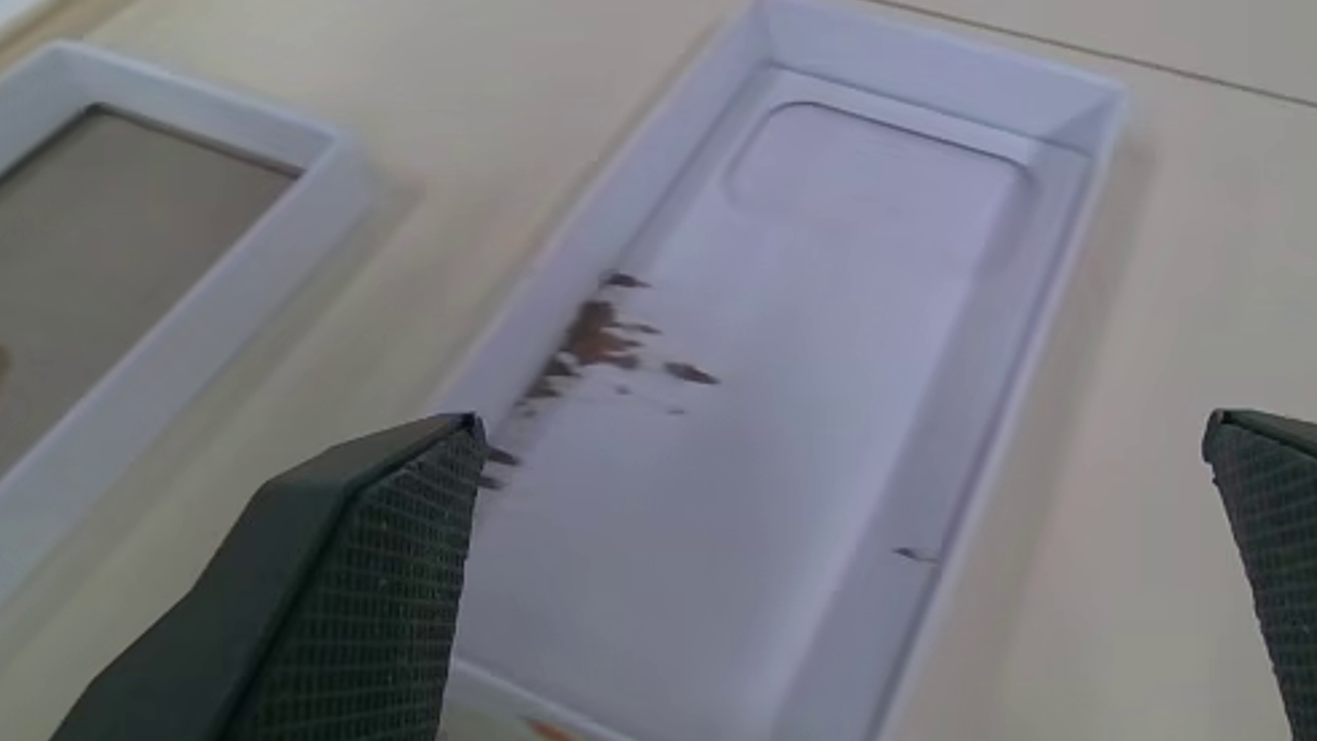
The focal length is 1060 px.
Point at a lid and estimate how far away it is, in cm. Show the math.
Position in the image: (797, 404)
Edges: (524, 286), (989, 474)
Size in the image = √((989 - 524)² + (474 - 286)²) = 502 px
Actual size ≈ 10.4 cm
Distance = focal length × actual size / size in the image = 1060 × 10.4 / 502 = 22.0 cm
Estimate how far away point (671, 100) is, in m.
0.258
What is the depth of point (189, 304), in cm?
21.7
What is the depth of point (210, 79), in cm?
28.5
